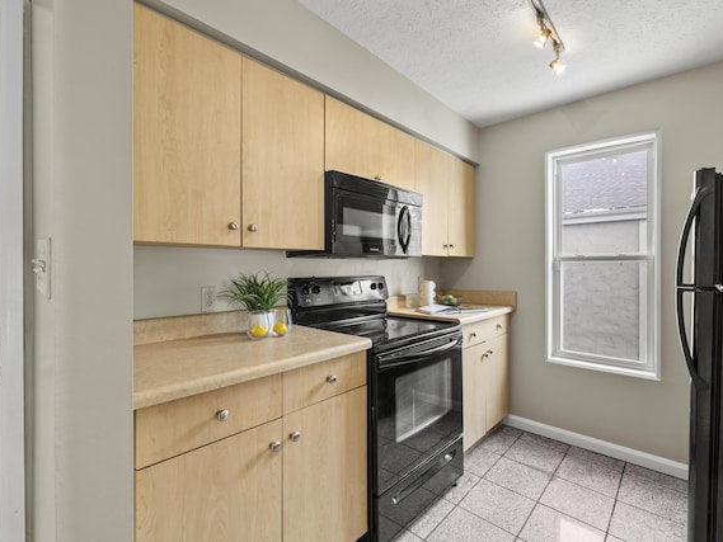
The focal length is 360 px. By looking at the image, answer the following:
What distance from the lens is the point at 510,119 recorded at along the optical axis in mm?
2919

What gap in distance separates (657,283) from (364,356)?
2048 mm

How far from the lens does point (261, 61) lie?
5.40 ft

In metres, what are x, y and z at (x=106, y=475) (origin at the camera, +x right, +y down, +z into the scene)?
(-0.60, 0.48, 0.86)

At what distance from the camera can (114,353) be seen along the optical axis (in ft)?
2.83

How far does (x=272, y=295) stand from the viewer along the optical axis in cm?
172

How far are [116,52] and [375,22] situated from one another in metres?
1.36

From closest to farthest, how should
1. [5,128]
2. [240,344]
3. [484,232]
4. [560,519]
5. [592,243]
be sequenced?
[5,128] < [240,344] < [560,519] < [592,243] < [484,232]

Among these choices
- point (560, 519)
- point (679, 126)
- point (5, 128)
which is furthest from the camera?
point (679, 126)

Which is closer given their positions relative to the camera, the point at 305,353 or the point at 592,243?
the point at 305,353

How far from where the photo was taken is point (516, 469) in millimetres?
2291

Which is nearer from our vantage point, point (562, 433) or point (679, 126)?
point (679, 126)

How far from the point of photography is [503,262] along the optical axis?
2966mm

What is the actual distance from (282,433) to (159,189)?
980 mm

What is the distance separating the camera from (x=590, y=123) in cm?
253

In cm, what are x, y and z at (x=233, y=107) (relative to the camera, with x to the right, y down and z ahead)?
(-53, -68, 149)

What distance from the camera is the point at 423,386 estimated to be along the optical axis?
1.89 m

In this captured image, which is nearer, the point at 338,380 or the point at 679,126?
the point at 338,380

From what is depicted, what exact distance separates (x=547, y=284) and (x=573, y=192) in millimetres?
730

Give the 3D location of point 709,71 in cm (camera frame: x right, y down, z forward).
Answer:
(207, -119, 208)

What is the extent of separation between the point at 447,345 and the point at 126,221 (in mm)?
1676

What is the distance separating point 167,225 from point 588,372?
280cm

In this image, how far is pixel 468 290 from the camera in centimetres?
317
